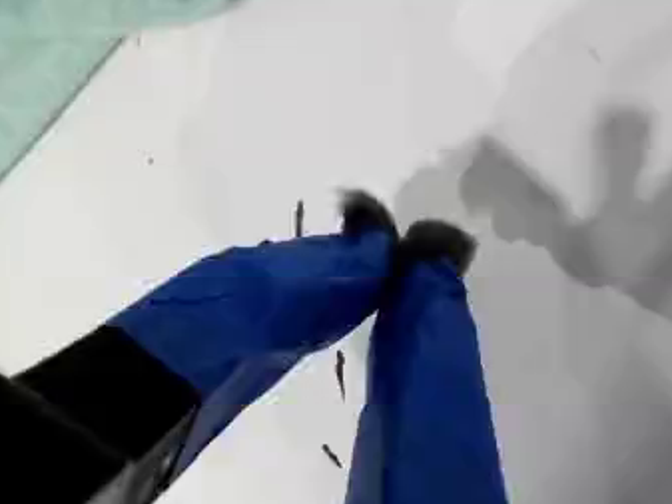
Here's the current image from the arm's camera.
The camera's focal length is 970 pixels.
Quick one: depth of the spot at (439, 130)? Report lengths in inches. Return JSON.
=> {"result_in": 6.3}
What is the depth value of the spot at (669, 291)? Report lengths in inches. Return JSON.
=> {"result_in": 5.6}
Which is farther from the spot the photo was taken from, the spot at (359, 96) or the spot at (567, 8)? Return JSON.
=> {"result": "spot at (359, 96)"}
